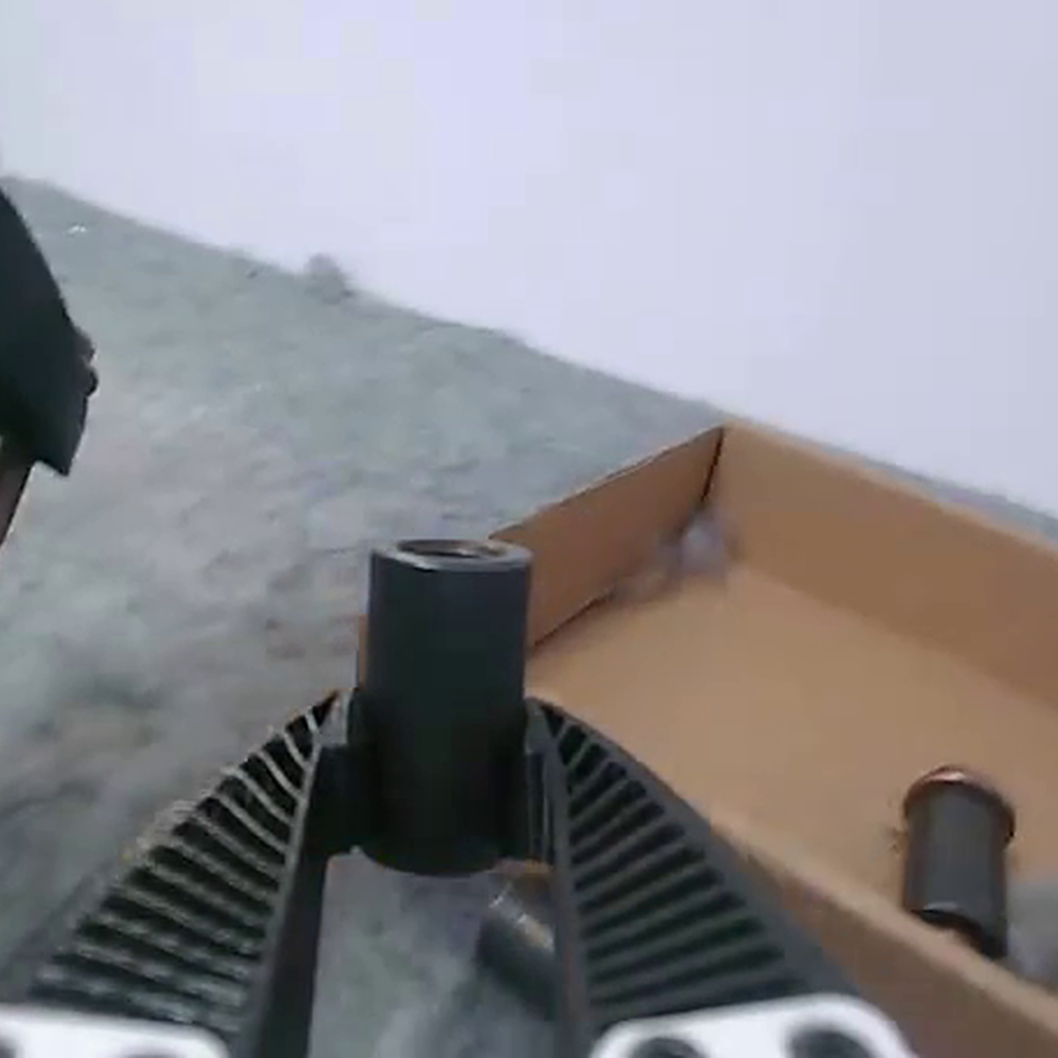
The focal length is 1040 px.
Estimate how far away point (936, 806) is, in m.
0.21
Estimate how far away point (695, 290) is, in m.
0.45
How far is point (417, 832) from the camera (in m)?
0.12
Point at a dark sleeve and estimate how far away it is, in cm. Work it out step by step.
Position in the image: (445, 644)
Opposite edges: (359, 705), (523, 708)
Span in pixels = √((523 − 359)² + (708 − 705)²) = 164 px
Physical span ≈ 1.9 cm
Depth = focal length × physical span ÷ span in pixels = 1040 × 1.9 ÷ 164 = 12.0 cm
